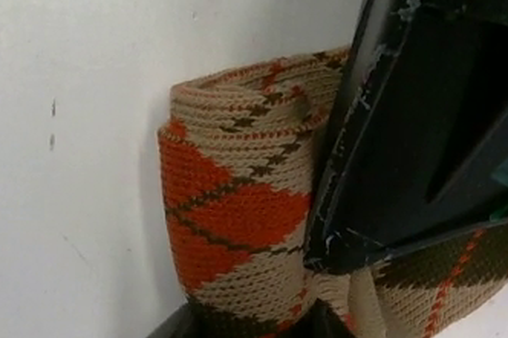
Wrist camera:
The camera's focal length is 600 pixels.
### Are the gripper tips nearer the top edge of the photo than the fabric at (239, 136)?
No.

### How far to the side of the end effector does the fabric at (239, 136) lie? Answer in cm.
Close to 0.2 cm left.

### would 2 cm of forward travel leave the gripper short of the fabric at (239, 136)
No.

